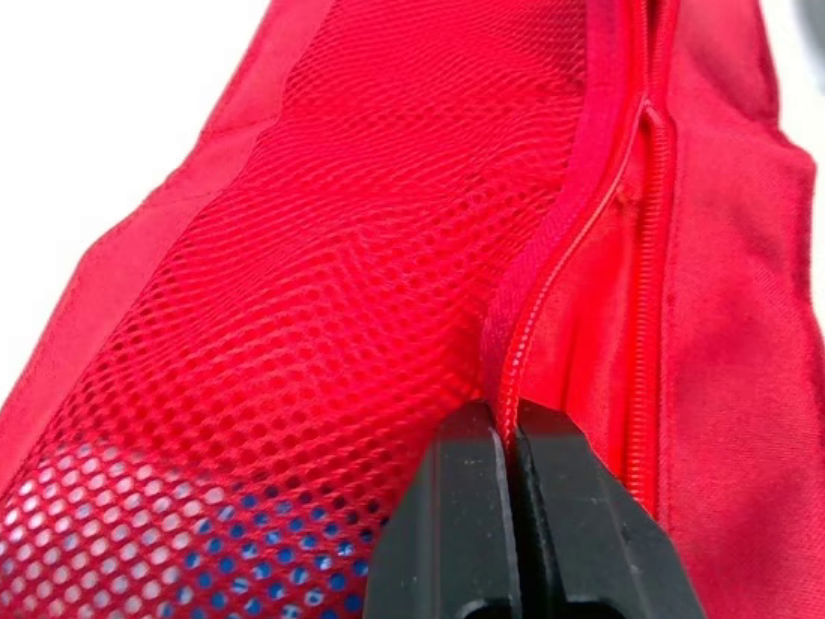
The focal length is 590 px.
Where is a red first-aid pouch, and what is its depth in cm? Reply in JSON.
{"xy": [438, 203], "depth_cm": 12.4}
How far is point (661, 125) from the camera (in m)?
0.138
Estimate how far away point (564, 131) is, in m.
0.131
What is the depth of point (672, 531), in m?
0.096
